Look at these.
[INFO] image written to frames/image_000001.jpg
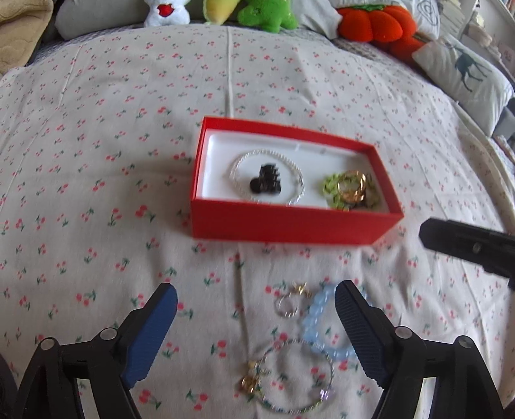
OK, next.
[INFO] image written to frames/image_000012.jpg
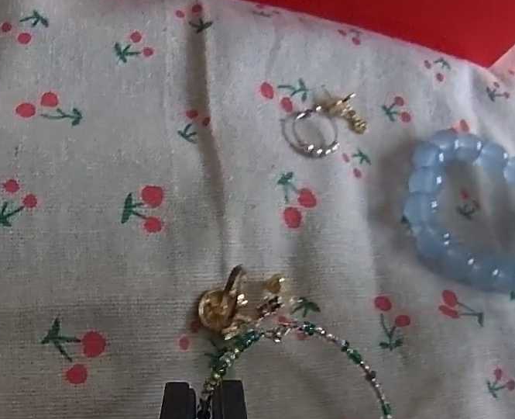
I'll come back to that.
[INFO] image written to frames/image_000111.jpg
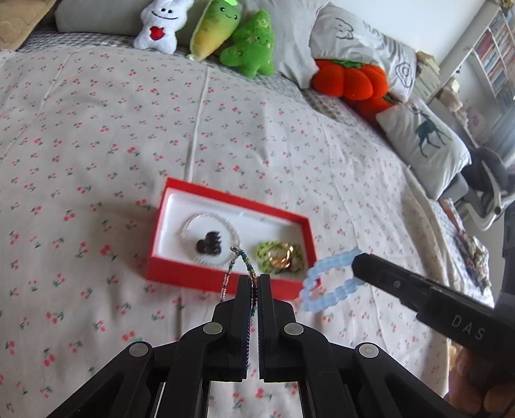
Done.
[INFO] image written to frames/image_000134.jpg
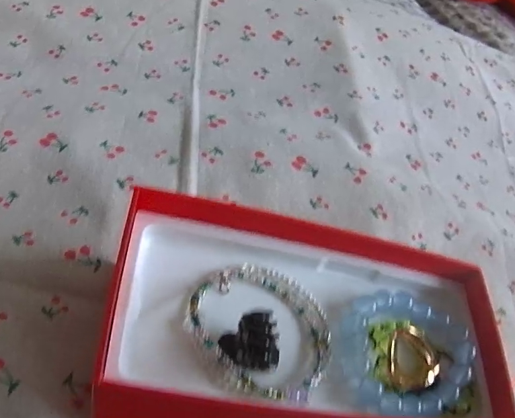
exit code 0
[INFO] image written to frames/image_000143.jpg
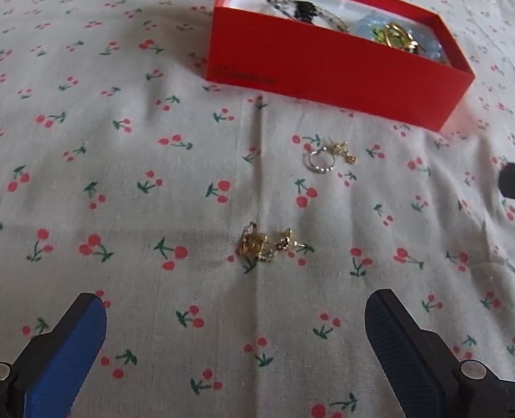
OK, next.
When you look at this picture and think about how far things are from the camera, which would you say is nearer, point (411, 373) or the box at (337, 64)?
Point (411, 373).
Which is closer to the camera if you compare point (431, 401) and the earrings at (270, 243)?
Point (431, 401).
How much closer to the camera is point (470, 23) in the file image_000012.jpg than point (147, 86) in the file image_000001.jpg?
75 millimeters.
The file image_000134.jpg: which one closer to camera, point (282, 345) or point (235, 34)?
Point (282, 345).
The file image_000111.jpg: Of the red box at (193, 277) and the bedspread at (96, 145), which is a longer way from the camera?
The bedspread.
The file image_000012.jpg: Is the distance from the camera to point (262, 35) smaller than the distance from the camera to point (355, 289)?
No.
